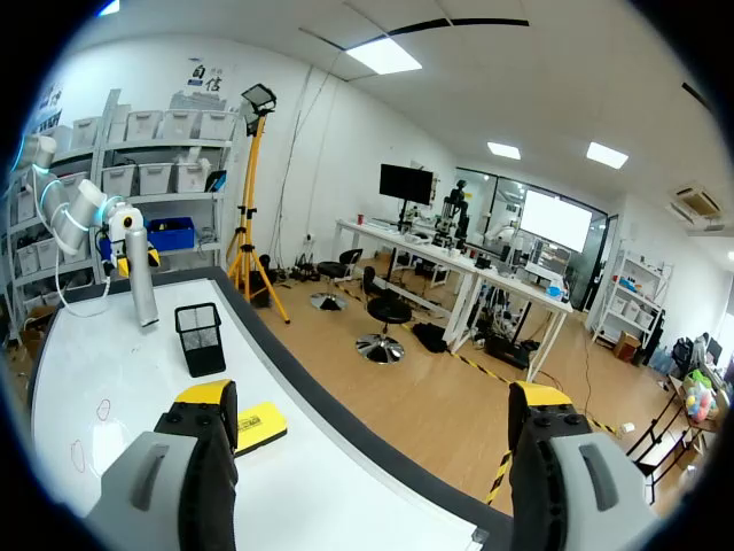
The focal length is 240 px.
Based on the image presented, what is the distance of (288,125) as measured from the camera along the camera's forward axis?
2198 millimetres

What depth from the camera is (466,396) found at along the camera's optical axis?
4.666ft

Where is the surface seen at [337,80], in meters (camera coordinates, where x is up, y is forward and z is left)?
(2.614, 2.342, 0.459)

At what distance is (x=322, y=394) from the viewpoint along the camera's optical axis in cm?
36.9

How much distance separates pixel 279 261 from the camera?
2.784 meters

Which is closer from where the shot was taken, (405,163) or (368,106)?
(368,106)

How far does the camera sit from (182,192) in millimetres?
1319

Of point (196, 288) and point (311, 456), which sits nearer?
point (311, 456)

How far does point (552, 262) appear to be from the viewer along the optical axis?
62.76 inches

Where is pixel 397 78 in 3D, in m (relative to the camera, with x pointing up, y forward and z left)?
(2.576, 2.276, -0.312)

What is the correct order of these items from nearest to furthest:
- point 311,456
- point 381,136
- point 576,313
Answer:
point 311,456
point 381,136
point 576,313

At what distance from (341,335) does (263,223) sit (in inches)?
61.19

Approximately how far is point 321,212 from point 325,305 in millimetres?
1365

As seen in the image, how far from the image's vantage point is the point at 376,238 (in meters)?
2.157

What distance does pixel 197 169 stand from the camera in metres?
1.339

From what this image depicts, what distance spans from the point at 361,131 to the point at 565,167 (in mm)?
3683

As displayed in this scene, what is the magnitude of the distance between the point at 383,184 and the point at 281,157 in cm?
119.5
